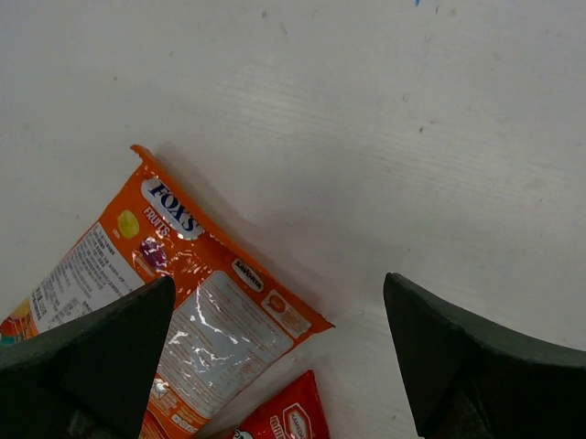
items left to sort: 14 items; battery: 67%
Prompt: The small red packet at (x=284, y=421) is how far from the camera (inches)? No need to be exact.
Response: It's 7 inches away.

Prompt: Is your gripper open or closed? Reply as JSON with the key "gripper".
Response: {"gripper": "open"}

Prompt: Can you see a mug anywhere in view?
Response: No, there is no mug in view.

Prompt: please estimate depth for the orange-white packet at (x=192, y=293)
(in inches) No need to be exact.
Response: Somewhere near 7 inches.

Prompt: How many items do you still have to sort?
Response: 14 items

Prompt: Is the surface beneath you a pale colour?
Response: Yes, the surface is pale.

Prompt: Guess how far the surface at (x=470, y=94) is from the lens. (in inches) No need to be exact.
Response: 7 inches or so.

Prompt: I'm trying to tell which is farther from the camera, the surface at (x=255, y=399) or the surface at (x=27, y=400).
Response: The farther one is the surface at (x=255, y=399).

